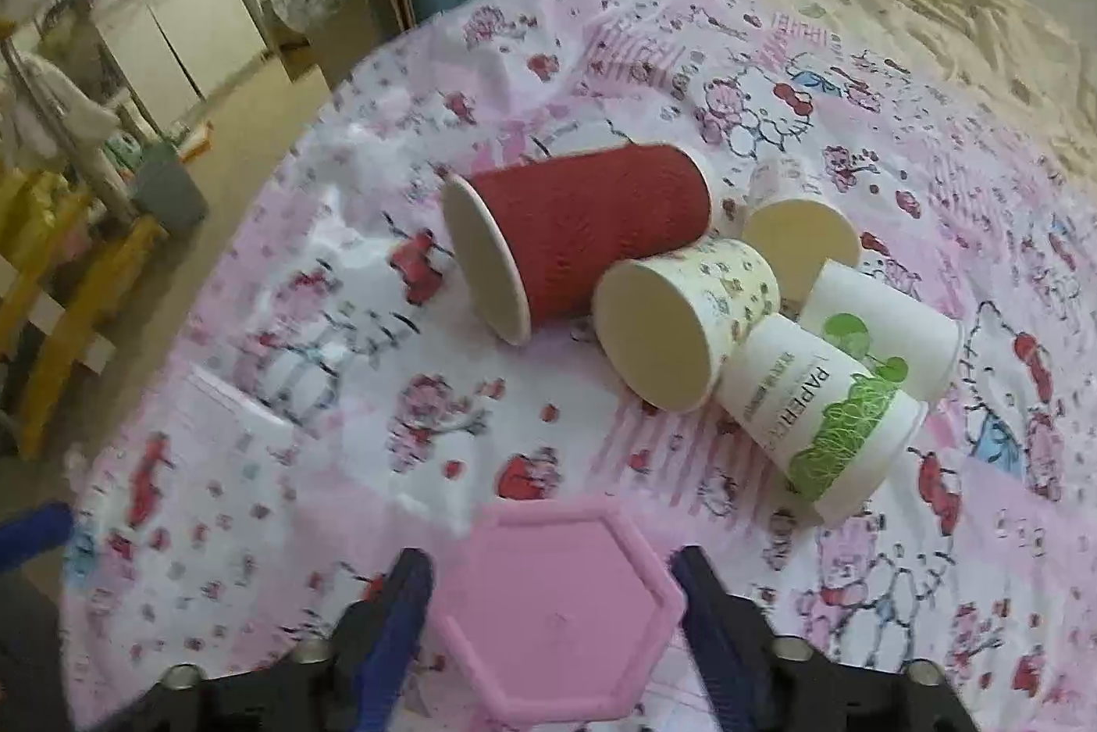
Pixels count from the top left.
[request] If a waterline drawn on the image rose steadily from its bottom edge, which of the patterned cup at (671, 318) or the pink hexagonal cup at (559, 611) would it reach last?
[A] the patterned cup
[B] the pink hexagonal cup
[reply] A
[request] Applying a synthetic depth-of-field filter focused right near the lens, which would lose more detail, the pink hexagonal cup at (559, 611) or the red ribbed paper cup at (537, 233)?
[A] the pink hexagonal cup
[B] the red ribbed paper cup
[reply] B
